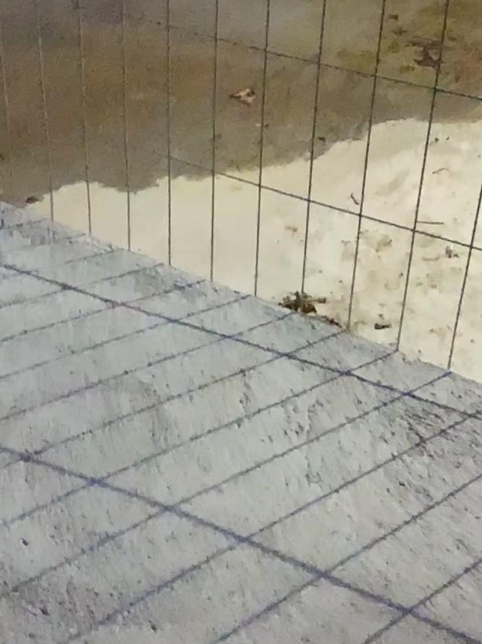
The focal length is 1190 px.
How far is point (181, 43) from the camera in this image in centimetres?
398

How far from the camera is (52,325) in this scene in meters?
2.31

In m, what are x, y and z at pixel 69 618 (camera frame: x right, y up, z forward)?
(-0.25, -0.43, 1.73)

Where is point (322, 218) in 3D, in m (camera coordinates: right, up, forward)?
(0.21, 0.26, 3.06)

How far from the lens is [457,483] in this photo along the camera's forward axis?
6.44 feet

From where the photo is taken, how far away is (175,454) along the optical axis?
2.01 meters

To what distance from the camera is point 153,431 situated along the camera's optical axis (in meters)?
2.05

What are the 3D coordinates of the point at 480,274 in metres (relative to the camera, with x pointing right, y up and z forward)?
(0.55, 0.11, 2.82)

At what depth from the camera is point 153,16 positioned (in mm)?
4154

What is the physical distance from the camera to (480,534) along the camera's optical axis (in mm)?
1872

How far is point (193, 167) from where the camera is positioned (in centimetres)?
330

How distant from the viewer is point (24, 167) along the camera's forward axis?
330 cm
